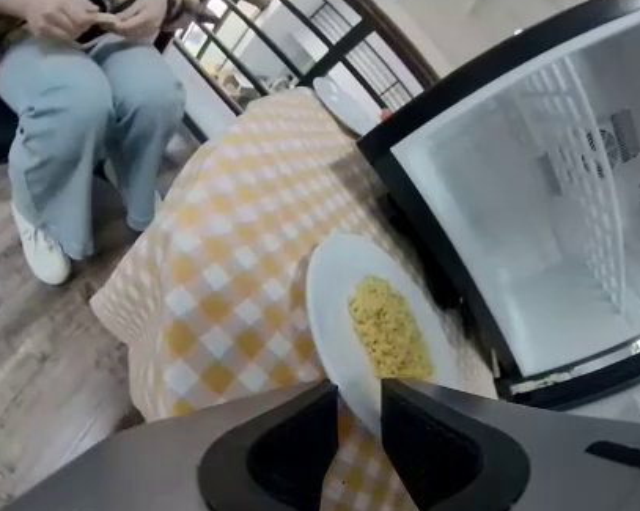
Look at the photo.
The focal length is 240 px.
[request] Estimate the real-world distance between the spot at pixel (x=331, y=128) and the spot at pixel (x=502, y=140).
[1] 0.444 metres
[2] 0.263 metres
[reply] 2
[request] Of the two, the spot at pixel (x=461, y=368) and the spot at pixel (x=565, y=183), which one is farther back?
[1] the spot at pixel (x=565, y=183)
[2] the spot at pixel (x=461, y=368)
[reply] 1
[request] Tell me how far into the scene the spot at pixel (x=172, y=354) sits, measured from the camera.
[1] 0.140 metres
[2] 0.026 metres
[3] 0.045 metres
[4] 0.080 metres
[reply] 4
